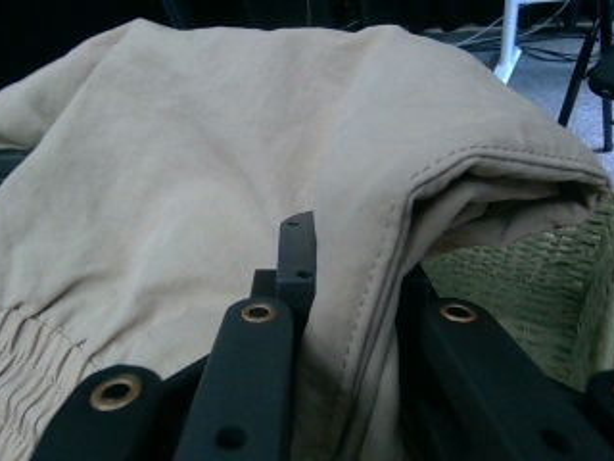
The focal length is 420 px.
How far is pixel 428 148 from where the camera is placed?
72mm

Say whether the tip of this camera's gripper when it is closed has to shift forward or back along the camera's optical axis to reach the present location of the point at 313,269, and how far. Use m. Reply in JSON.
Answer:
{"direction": "back", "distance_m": 0.032}

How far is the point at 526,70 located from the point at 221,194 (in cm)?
189.0

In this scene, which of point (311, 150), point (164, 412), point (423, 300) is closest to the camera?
point (164, 412)

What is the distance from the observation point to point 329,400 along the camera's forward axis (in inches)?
2.82

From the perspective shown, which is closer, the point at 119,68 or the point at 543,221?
the point at 543,221

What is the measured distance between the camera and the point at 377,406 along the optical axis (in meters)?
0.072

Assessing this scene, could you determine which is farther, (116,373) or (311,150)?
(311,150)

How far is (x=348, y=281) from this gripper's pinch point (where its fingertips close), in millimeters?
40

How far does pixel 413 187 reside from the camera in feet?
0.227

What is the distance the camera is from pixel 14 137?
175 millimetres

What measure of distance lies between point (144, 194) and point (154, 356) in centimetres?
6.6

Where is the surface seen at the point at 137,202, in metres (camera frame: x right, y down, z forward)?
(-0.066, -0.011, 0.159)

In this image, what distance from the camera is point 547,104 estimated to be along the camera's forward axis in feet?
4.935

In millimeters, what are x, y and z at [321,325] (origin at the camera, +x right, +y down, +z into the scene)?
(2, 17, 74)

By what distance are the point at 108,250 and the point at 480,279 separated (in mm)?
317

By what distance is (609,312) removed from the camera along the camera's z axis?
21.3 cm

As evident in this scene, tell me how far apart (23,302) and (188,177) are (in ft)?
0.264

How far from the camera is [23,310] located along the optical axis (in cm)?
15.6

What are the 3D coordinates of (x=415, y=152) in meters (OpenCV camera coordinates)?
(0.019, -0.014, 0.073)

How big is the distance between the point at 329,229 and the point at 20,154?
0.528 ft

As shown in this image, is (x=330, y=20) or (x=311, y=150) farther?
(x=330, y=20)

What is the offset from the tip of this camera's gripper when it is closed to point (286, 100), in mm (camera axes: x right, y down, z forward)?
(-12, -53, 36)

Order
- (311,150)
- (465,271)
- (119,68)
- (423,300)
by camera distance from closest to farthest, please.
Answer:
1. (423,300)
2. (311,150)
3. (119,68)
4. (465,271)

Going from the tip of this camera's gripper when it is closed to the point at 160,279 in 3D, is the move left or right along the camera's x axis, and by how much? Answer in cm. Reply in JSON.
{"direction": "left", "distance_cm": 5.4}

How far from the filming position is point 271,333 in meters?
0.066

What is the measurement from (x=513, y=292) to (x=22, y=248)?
1.150 feet
